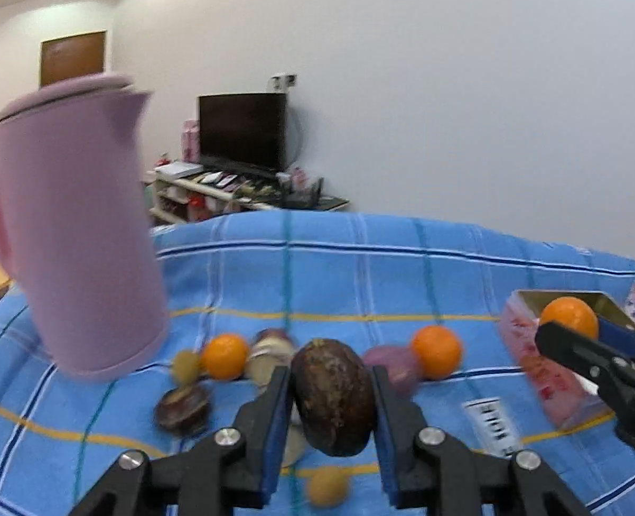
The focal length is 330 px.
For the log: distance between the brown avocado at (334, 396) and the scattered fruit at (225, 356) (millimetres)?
Somewhere around 157mm.
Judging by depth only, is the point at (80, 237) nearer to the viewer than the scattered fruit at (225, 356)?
yes
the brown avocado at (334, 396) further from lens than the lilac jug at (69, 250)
no
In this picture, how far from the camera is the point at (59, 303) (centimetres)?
That's 18.1cm.
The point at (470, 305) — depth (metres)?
Around 0.335m.
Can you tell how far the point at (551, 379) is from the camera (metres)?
I'd say 0.213m.
